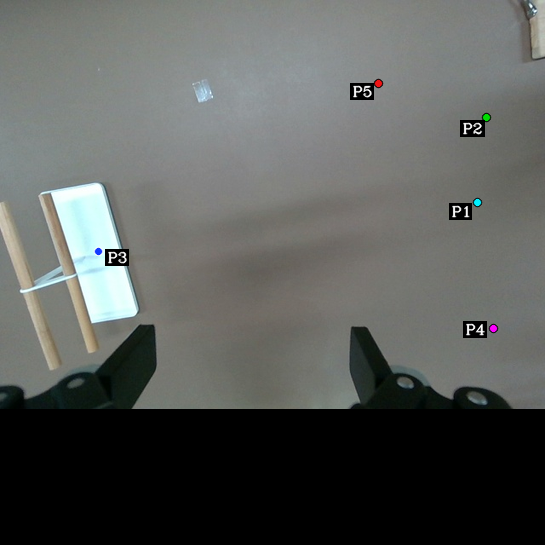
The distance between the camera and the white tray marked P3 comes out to 0.556 m.
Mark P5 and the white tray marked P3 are 0.532 m apart.
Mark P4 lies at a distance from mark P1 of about 0.236 m.
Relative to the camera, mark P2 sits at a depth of 0.517 m.
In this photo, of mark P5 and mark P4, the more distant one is mark P4.
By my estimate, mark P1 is 0.544 m from the camera.
